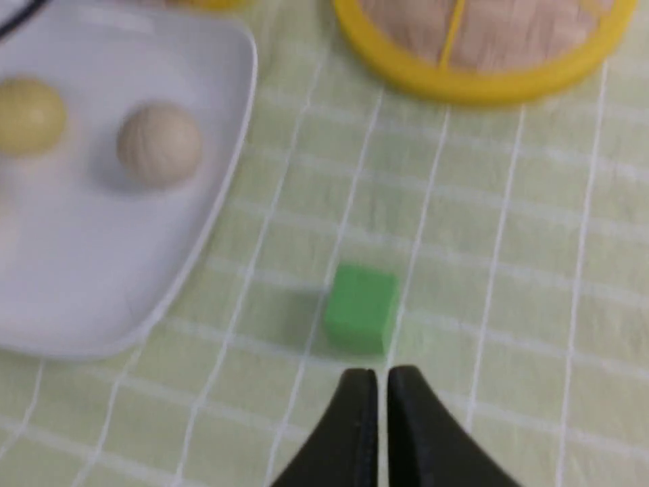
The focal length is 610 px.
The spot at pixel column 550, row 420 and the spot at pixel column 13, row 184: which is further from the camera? spot at pixel column 13, row 184
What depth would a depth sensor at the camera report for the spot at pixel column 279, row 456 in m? 0.327
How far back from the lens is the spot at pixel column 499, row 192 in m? 0.385
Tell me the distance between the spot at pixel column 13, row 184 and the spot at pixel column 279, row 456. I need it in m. 0.256
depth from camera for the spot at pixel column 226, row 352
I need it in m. 0.358
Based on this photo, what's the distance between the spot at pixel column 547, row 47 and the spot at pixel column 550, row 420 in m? 0.240
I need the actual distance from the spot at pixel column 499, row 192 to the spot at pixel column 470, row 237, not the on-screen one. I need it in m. 0.037
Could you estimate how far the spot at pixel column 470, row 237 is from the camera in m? 0.374
